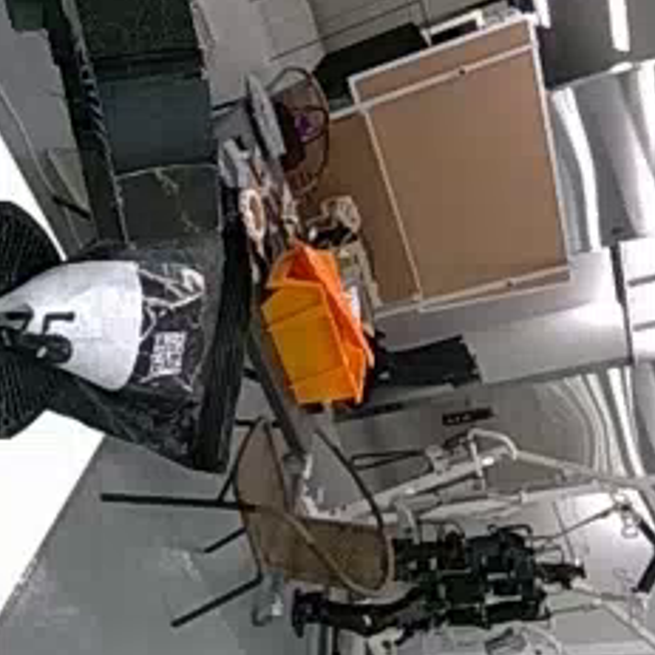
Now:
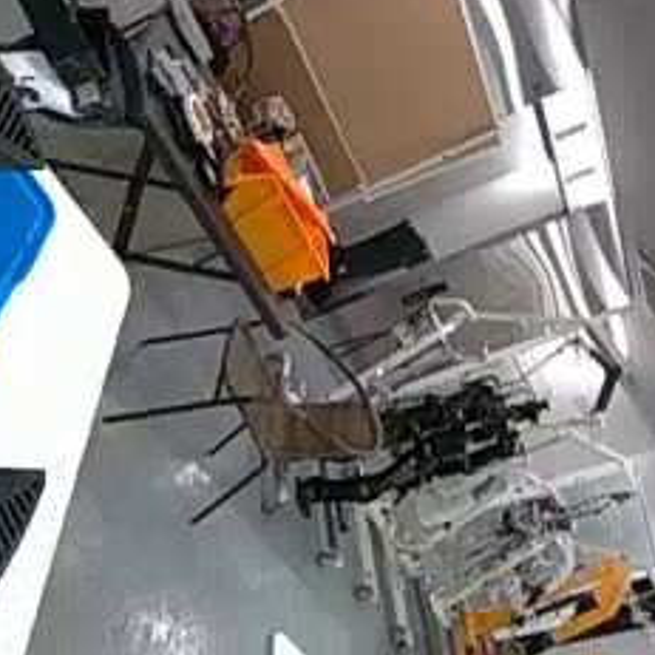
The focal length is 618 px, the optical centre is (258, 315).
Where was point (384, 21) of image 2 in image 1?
[466, 141]
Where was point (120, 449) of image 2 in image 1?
[113, 531]
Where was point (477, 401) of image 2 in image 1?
[505, 550]
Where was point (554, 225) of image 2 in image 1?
[616, 371]
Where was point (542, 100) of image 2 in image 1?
[620, 244]
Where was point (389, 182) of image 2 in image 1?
[446, 299]
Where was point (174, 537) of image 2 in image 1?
[149, 638]
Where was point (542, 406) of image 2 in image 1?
[578, 572]
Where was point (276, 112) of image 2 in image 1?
[343, 210]
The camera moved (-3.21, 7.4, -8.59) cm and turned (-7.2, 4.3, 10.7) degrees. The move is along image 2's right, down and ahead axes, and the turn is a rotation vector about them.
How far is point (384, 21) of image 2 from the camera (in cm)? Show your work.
Same point in image 1: (466, 141)
Lens distortion: small
With the camera's turn undone = (466, 141) rotated by (7.2, -4.3, -10.7) degrees = (381, 26)
Shift in y = 26 - 21 = 5 px, too small to triangulate
Depth ≈ 320.6 cm
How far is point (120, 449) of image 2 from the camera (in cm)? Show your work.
Same point in image 1: (113, 531)
Lens distortion: small
With the camera's turn undone = (113, 531) rotated by (7.2, -4.3, -10.7) degrees = (105, 477)
Shift in y = 477 - 449 = 28 px
Pixels from centre = 477 - 315 = 162 px
Depth = (focal length * move down - pixels from centre * move ahead) / shift = (618 * 7.4 - 162 * (-8.59)) / 28 = (4573.2 - (-1391.58)) / 28 = 5964.78 / 28 = 213.0 cm
